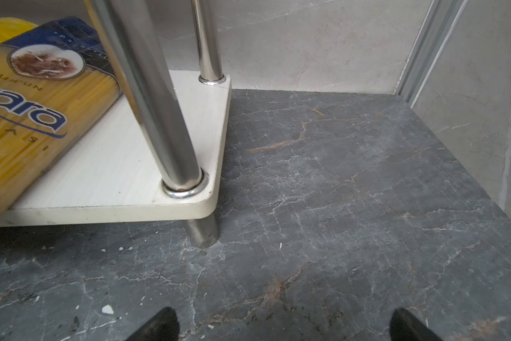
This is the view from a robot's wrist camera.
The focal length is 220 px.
Q: Operator question: is the printed yellow bag seen at [53, 88] to the gripper's left in this view?
1. No 2. Yes
A: 2. Yes
Q: Can you tell how far the printed yellow bag seen at [53, 88] is from the camera?
1. 166 millimetres 2. 94 millimetres
A: 1. 166 millimetres
Q: How should the TCP move vertically in its camera image, up or down, to point straight at the printed yellow bag seen at [53, 88]?
1. down 2. up
A: 2. up
